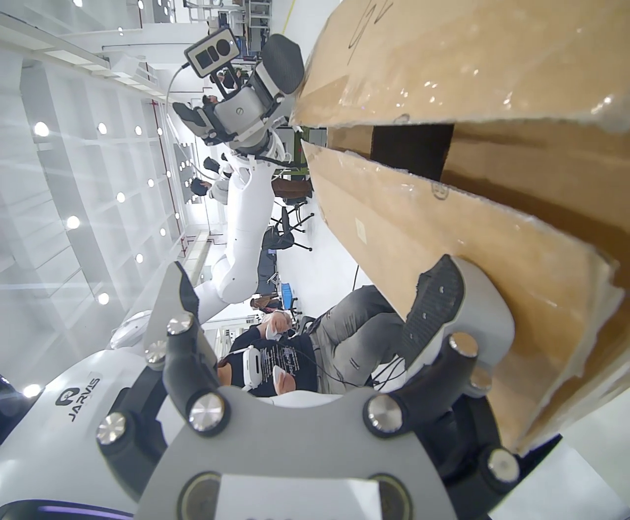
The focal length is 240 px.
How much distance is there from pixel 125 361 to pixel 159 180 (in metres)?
8.924

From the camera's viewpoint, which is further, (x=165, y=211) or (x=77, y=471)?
(x=165, y=211)

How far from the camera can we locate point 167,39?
5.635 m

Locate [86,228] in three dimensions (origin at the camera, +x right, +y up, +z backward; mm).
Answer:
(-5269, 506, -5373)

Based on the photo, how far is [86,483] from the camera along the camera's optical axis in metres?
0.264

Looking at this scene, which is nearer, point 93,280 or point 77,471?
point 77,471

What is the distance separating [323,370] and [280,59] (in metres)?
1.053

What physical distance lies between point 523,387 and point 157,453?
0.128 meters

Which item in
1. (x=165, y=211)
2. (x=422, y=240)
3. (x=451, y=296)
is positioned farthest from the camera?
(x=165, y=211)

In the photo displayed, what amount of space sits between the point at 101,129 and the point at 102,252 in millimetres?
3339

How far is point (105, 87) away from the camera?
20.113ft

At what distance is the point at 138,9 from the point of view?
527.8 centimetres

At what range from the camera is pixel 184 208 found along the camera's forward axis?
296.99 inches

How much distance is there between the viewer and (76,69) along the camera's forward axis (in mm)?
5206

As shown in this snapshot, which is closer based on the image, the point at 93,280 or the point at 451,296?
the point at 451,296

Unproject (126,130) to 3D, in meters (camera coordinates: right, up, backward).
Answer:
(-5.428, 3.584, -6.769)

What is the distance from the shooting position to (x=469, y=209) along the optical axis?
0.289ft

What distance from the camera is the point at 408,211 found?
128 millimetres

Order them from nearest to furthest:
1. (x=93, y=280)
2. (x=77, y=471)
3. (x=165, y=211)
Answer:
(x=77, y=471), (x=93, y=280), (x=165, y=211)

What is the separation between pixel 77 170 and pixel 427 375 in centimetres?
773.0

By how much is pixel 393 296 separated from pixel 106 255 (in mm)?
7547

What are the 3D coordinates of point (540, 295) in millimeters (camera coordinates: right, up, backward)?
(76, -15, -71)

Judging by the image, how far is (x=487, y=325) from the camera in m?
0.069
